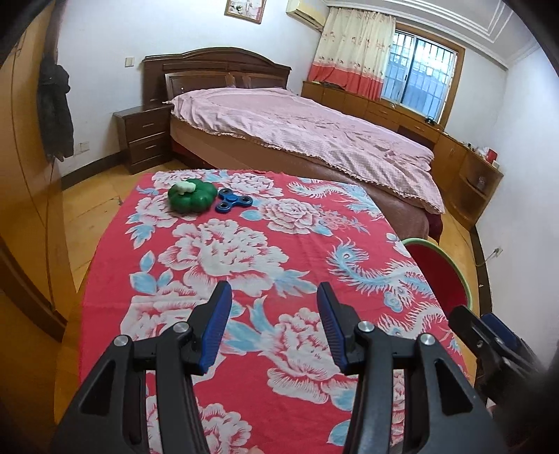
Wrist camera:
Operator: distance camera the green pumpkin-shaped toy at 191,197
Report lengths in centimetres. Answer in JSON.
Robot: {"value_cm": 35}
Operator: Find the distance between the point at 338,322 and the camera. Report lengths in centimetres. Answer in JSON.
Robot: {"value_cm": 8}
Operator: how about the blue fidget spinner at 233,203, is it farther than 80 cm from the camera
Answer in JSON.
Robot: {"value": false}
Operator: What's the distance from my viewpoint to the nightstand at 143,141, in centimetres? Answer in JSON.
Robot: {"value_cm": 136}
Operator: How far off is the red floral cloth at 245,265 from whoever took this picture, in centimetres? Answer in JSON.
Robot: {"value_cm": 29}
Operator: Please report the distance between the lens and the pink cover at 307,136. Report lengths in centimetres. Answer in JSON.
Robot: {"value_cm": 101}
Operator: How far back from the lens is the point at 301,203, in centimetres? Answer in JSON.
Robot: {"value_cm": 44}
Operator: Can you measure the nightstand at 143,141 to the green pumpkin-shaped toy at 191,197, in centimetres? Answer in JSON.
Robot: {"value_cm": 150}
